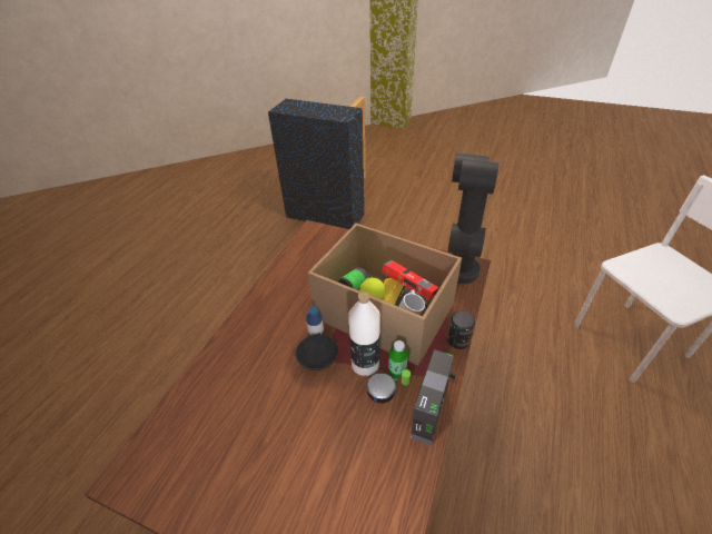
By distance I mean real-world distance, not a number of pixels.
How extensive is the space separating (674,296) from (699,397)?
55.6 cm

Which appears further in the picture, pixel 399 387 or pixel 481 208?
pixel 481 208

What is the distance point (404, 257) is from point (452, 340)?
1.088 ft

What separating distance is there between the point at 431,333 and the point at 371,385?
0.253m

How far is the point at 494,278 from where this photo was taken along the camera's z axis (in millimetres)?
2636

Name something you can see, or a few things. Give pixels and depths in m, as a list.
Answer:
- bottle (364,336): 1.158 m
- bowl (316,352): 1.355 m
- box (409,279): 1.321 m

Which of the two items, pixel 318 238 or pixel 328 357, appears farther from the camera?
pixel 318 238

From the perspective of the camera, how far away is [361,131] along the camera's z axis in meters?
2.716

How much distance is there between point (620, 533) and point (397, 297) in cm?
128.8

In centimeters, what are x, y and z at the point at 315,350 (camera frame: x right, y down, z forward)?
(-13.2, 27.4, 135.8)

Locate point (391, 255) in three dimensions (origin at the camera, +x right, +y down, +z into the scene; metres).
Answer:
(0.126, -0.042, 1.499)

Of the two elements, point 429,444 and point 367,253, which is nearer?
point 429,444

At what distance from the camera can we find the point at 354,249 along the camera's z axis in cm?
154.9

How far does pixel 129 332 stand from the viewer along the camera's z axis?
240.0 cm

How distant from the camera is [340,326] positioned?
1409 millimetres

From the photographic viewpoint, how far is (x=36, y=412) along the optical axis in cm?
204.2

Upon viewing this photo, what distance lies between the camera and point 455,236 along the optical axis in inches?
58.13

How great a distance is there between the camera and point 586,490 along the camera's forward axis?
1708mm
